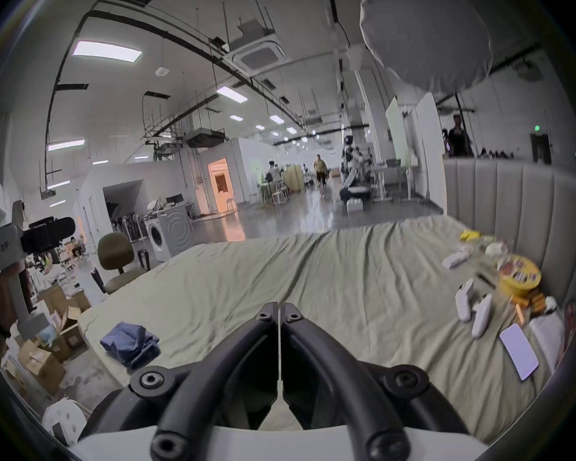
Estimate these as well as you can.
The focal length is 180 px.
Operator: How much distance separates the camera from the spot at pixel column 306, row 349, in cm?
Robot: Roughly 6.9 cm.
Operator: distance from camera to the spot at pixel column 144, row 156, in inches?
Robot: Roughly 222.1 in.
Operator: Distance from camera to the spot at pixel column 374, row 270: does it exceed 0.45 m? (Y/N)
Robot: Y.
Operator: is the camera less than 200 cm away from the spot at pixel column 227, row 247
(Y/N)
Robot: Y.
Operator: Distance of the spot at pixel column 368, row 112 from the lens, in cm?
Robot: Roughly 463.1 cm.
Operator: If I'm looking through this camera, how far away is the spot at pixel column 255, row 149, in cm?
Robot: Roughly 733.8 cm.
